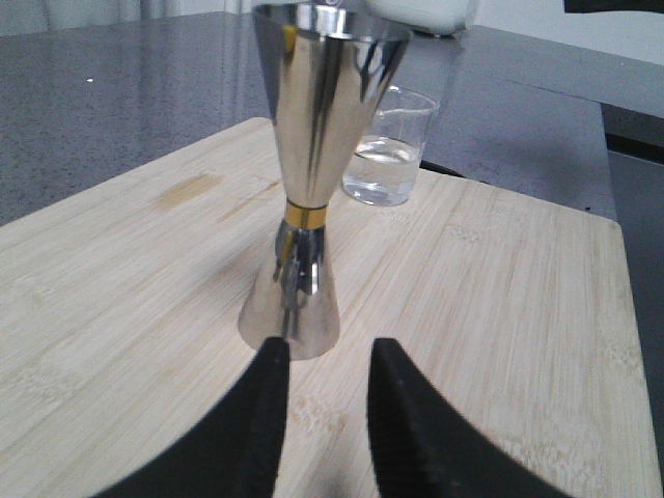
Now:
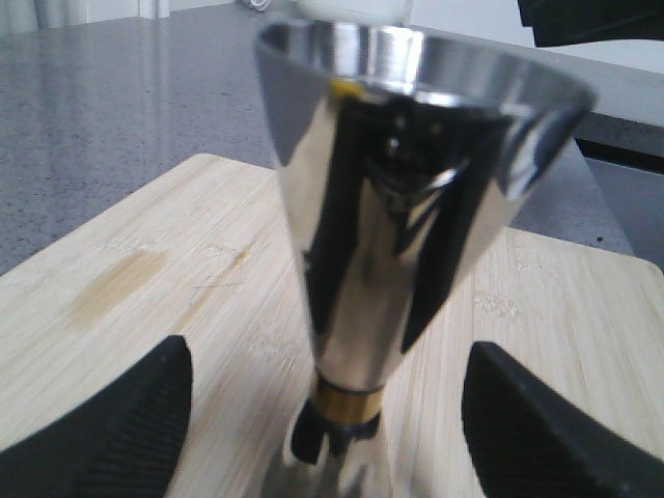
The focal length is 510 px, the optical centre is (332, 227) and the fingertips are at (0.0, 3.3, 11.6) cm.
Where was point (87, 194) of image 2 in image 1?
[171, 141]
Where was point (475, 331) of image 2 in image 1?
[438, 245]
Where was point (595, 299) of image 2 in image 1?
[548, 238]
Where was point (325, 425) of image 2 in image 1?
[289, 228]
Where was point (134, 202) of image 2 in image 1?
[204, 144]
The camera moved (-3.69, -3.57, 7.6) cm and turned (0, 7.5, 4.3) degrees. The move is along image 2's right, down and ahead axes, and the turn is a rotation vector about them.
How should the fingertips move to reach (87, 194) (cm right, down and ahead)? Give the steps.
In image 1: (171, 141)
Lens distortion: small
With the camera's turn undone = (171, 141) rotated by (0, -7.5, -4.3) degrees = (88, 152)
Parallax in y = 152 - 194 = -42 px
Pixels from centre = 152 - 227 = -75 px
Depth = (focal length × move down - pixels from centre × move ahead) / parallax = (510 × (-3.57) - (-75) × 7.6) / (-42) = (-1820.7 - (-570)) / (-42) = -1250.7 / (-42) = 29.8 cm
Right of the camera = (x - centre x) × depth / focal length = (87 - 332) × 29.8 / 510 = -14.3 cm
Down from the camera = (y - centre y) × depth / focal length = (194 - 227) × 29.8 / 510 = -1.9 cm
Offset = (right, down, depth) - fingertips = (-14.3, -1.9, 29.8) - (0.0, 3.3, 11.6) = (-14.3, -5.2, 18.2) cm
Is that point where the fingertips would close? no
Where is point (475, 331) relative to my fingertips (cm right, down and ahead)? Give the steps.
In image 1: (438, 245)
Lens distortion: small
With the camera's turn undone = (438, 245) rotated by (0, -7.5, -4.3) degrees = (371, 239)
Parallax in x = 371 - 475 = -104 px
Pixels from centre = 371 - 332 = 39 px
Depth = (focal length × move right - pixels from centre × move ahead) / parallax = (510 × (-3.69) - 39 × 7.6) / (-104) = (-1881.9 - 296.4) / (-104) = -2178.3 / (-104) = 20.9 cm
Right of the camera = (x - centre x) × depth / focal length = (475 - 332) × 20.9 / 510 = 5.9 cm
Down from the camera = (y - centre y) × depth / focal length = (331 - 227) × 20.9 / 510 = 4.3 cm
Offset = (right, down, depth) - fingertips = (5.9, 4.3, 20.9) - (0.0, 3.3, 11.6) = (5.9, 1.0, 9.3) cm
Is that point where the fingertips would close? no
